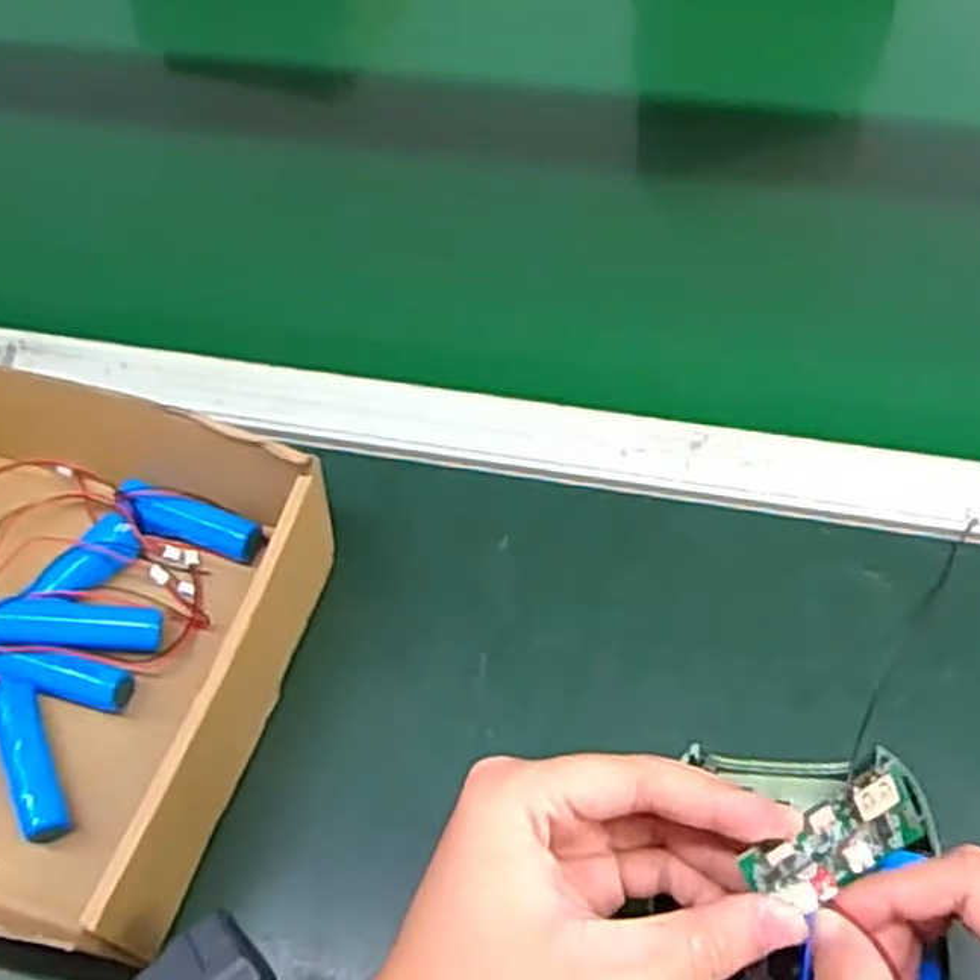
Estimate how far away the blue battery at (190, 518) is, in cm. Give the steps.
Edge pixels: (116, 500), (264, 543)
Actual size ≈ 7.0 cm
Size in the image = √((264 − 116)² + (543 − 500)²) = 154 px
Focal length ≈ 1040 px
Distance = focal length × actual size / size in the image = 1040 × 7.0 / 154 = 47.3 cm
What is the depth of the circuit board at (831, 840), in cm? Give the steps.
Edge pixels: (753, 892), (908, 790)
Actual size ≈ 5.4 cm
Size in the image = √((908 − 753)² + (892 − 790)²) = 186 px
Distance = focal length × actual size / size in the image = 1040 × 5.4 / 186 = 30.2 cm
